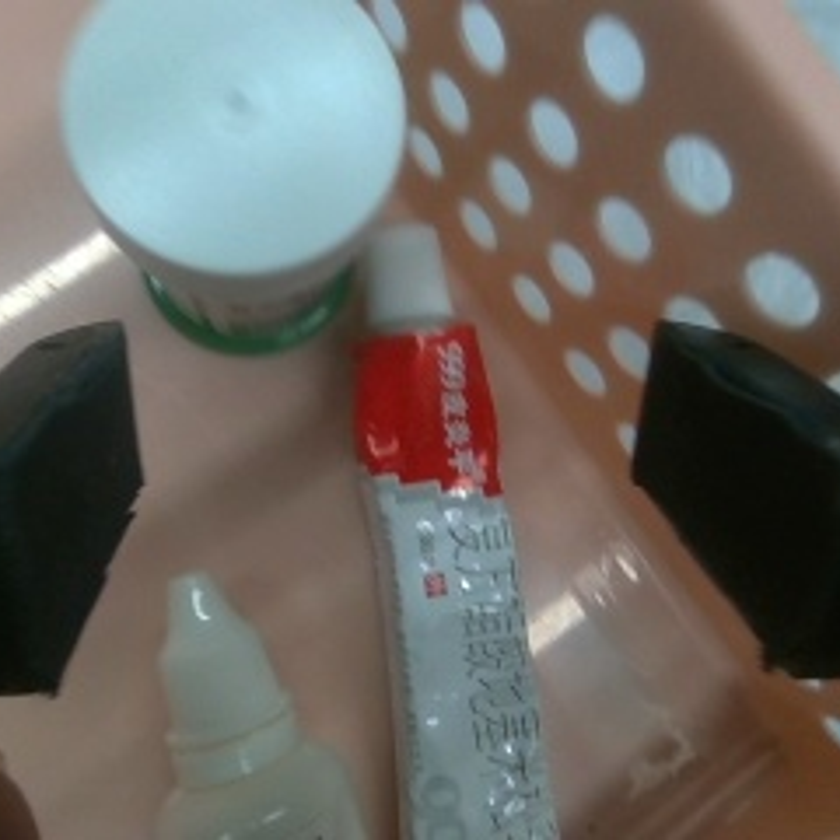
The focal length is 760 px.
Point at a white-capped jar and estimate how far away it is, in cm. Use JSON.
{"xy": [232, 99], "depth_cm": 8.8}
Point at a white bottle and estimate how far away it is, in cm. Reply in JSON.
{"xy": [264, 789], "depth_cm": 11.2}
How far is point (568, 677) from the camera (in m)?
0.142
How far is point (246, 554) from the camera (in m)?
0.138
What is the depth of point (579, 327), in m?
0.118
